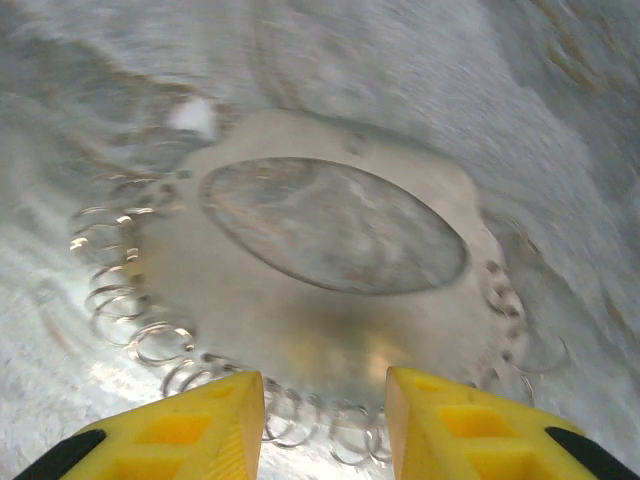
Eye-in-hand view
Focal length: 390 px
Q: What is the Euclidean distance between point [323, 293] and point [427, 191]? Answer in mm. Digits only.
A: 61
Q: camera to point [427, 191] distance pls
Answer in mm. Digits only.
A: 165
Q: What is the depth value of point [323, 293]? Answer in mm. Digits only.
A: 165
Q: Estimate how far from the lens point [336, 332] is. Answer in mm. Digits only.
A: 164
